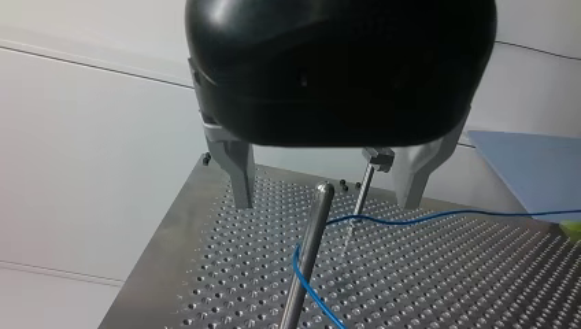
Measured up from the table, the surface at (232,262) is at 0.0 cm.
